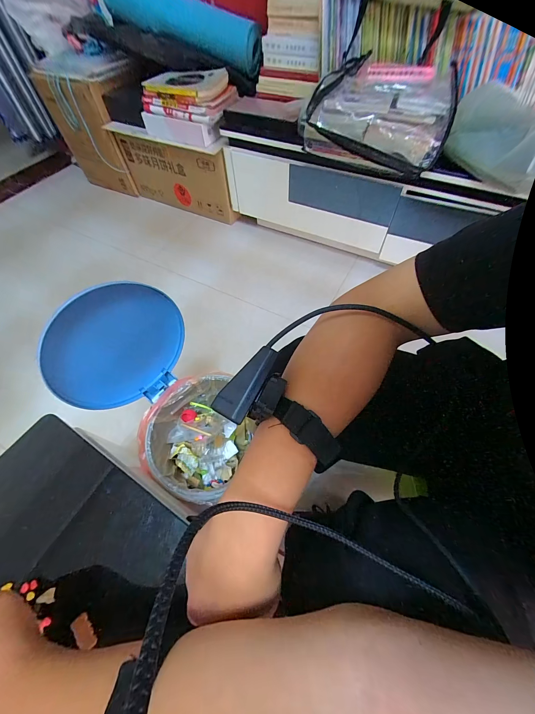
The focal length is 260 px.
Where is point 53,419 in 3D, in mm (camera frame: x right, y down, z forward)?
(-325, 94, 399)

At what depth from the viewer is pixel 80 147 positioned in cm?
129.3

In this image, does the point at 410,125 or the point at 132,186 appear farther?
the point at 132,186

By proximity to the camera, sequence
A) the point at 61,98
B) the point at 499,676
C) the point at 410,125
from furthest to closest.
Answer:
the point at 61,98, the point at 410,125, the point at 499,676

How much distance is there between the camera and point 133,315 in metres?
0.443

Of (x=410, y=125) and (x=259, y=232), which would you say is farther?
(x=259, y=232)

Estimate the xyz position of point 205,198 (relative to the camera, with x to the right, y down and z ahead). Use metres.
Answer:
(-0.276, -0.702, 1.169)

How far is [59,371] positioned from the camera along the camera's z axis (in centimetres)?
38.7

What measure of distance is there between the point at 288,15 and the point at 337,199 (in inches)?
20.50

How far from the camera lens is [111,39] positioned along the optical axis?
0.999m

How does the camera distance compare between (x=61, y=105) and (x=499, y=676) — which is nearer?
(x=499, y=676)

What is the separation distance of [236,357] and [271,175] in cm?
67.1

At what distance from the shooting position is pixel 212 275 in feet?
3.480

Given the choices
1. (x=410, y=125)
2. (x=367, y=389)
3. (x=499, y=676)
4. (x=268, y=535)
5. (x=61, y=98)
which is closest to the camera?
(x=499, y=676)

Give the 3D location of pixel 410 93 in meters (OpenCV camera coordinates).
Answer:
(0.379, -0.701, 0.700)

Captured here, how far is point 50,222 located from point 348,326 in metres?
1.524

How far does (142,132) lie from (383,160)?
0.953 metres

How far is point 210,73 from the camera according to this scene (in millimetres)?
934

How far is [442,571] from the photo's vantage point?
20.8cm

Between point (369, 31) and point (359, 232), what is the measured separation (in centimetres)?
53.8

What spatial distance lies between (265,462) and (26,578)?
389mm

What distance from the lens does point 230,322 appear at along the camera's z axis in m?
0.959

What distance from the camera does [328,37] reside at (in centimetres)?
80.5
